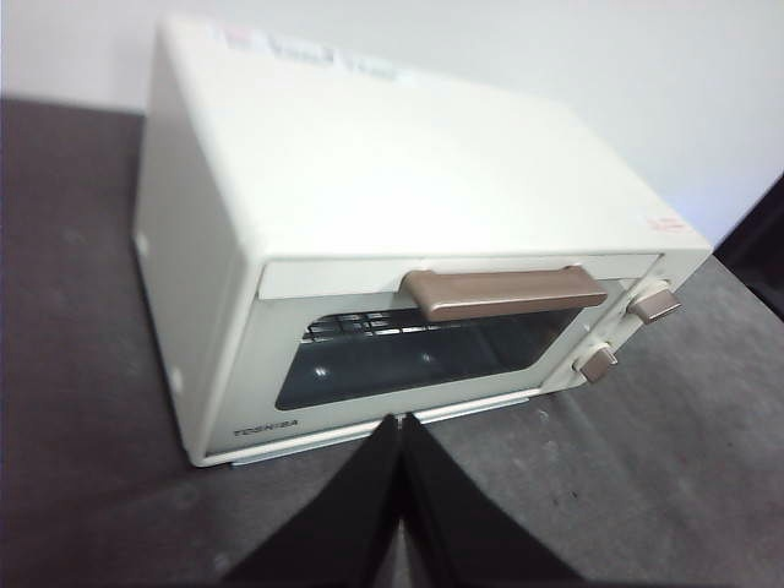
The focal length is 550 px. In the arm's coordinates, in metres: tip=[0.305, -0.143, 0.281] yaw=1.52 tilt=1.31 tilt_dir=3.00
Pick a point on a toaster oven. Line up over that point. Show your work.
Toaster oven: at (374, 238)
Going straight down, the gripper lands: below the picture
Gap right in the picture ≈ 0.000 m
Gap up in the picture ≈ 0.147 m
Picture right, in the arm's axes = (cos(yaw), sin(yaw)) = (cos(1.52), sin(1.52)) = (0.051, 0.999)
Picture up, in the arm's axes = (-sin(yaw), cos(yaw)) = (-0.999, 0.051)
Move = gap right · picture right + gap up · picture up = 0.000 · (0.051, 0.999) + 0.147 · (-0.999, 0.051) = (-0.147, 0.007) m
New position = tip + move = (0.305, -0.143) + (-0.147, 0.007) = (0.158, -0.136) m
Length of the move = √((-0.147)² + 0.007²) = 0.147 m
Lined up before the move (within 0.02 m)? 0.147 ≥ 0.02, so no
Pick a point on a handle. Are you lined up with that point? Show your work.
Handle: at (447, 297)
Going straight down, the gripper lands: below the picture
Gap right in the picture ≈ 0.044 m
Gap up in the picture ≈ 0.140 m
Picture right, in the arm's axes = (cos(yaw), sin(yaw)) = (cos(1.52), sin(1.52)) = (0.051, 0.999)
Picture up, in the arm's axes = (-sin(yaw), cos(yaw)) = (-0.999, 0.051)
Move = gap right · picture right + gap up · picture up = 0.044 · (0.051, 0.999) + 0.140 · (-0.999, 0.051) = (-0.138, 0.051) m
New position = tip + move = (0.305, -0.143) + (-0.138, 0.051) = (0.167, -0.092) m
Length of the move = √((-0.138)² + 0.051²) = 0.147 m
Lined up (within 0.02 m)? 0.147 ≥ 0.02, so no
